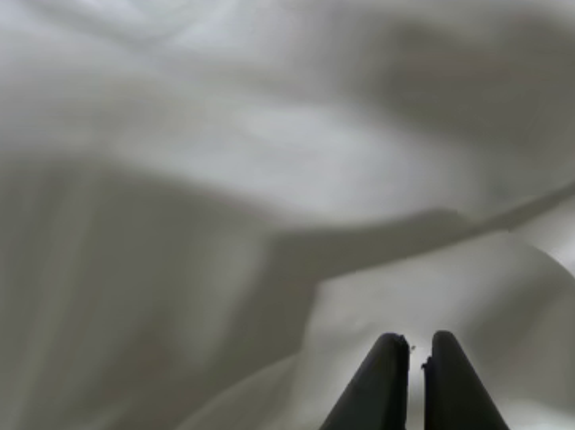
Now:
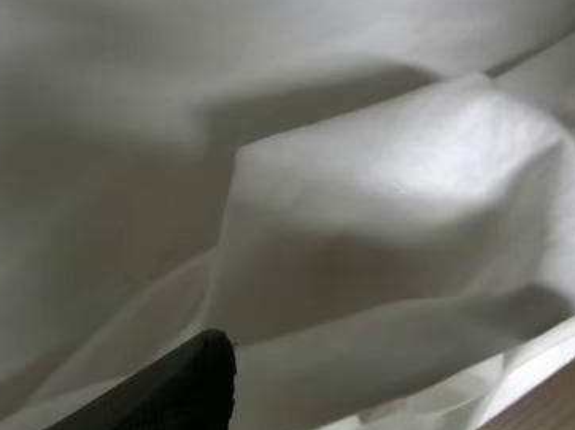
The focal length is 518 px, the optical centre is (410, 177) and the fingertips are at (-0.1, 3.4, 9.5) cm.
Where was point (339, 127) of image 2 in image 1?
[404, 268]
